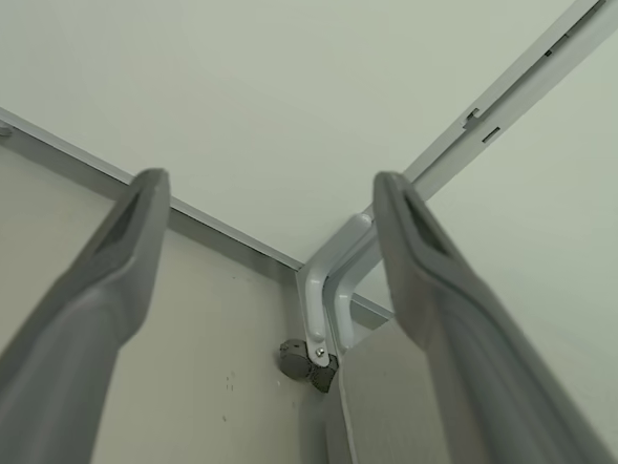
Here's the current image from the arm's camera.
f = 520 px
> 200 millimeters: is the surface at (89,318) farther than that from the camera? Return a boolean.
false
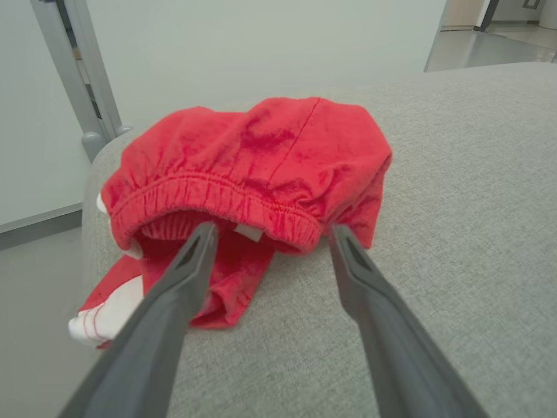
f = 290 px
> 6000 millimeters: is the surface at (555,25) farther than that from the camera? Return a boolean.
false
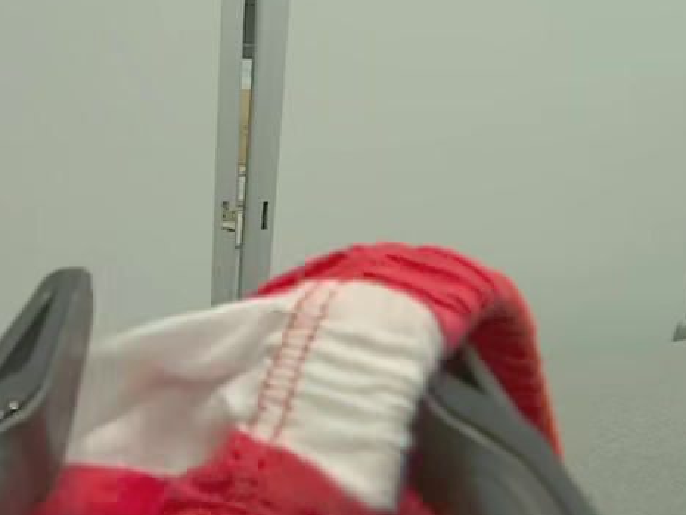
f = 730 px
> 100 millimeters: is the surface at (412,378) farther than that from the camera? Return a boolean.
false
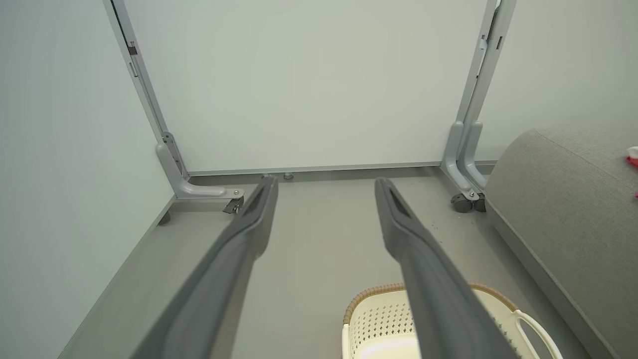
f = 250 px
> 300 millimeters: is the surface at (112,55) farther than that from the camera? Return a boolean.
true
